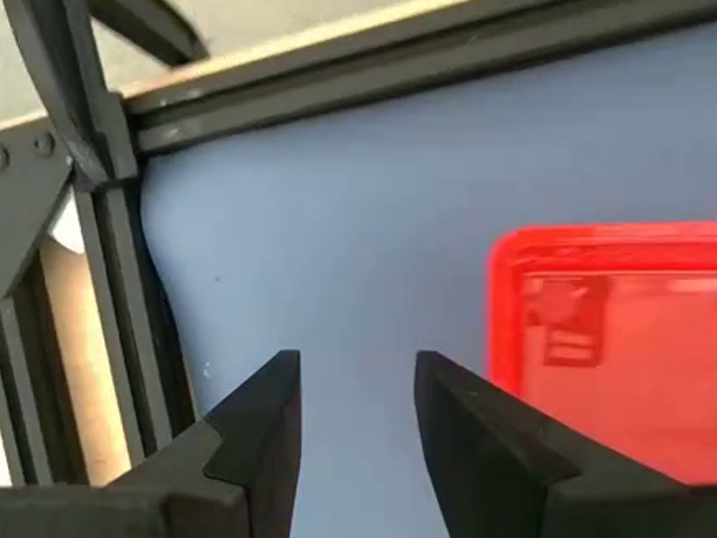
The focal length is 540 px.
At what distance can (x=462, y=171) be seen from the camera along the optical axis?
176mm

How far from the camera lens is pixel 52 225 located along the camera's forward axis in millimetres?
183

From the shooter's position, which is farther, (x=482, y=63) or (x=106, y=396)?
(x=106, y=396)

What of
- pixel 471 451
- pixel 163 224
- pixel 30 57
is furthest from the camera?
pixel 163 224

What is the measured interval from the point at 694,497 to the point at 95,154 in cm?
17.4

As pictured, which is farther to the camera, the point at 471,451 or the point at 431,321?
the point at 431,321

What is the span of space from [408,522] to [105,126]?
170mm

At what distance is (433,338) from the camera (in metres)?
0.18

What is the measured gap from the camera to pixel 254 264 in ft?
0.61

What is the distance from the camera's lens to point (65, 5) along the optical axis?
0.539 ft

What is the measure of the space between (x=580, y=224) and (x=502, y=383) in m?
0.06

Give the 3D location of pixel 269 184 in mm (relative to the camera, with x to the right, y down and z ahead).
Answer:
(-31, -29, 183)

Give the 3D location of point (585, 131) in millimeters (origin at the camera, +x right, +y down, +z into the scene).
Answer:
(69, -42, 171)

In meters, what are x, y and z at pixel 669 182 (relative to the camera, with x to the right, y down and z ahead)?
(0.093, -0.026, 0.170)

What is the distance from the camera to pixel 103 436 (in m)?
0.20

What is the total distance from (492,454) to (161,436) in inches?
5.87

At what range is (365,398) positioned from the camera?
0.610 ft

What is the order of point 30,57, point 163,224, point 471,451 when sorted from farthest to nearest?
1. point 163,224
2. point 30,57
3. point 471,451

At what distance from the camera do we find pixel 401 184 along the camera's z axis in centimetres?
17.9

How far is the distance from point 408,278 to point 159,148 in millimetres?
95

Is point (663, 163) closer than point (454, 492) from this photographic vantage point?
No

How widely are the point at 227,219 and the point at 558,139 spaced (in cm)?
11.1

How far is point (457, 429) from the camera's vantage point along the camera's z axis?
3.22 inches
